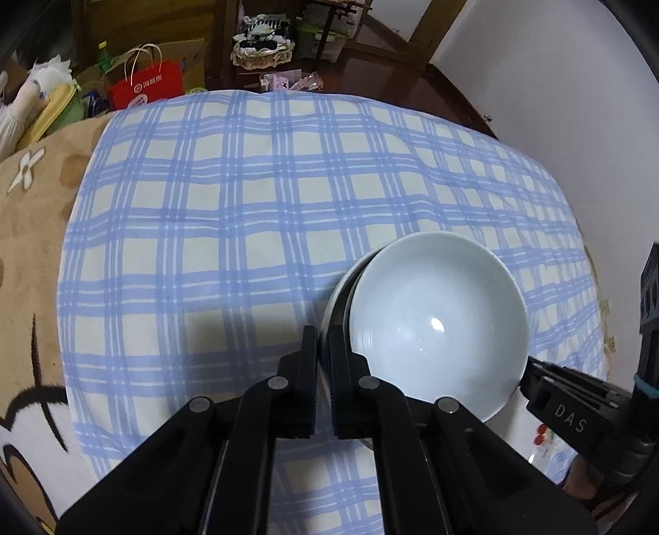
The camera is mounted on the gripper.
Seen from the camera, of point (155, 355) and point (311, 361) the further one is point (155, 355).
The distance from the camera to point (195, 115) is 211 mm.
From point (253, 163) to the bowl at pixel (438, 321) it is 204 mm.
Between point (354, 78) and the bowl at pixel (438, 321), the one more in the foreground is the bowl at pixel (438, 321).
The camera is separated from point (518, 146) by 1053 mm.
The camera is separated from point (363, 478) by 140 mm.
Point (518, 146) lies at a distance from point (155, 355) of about 1745 mm.
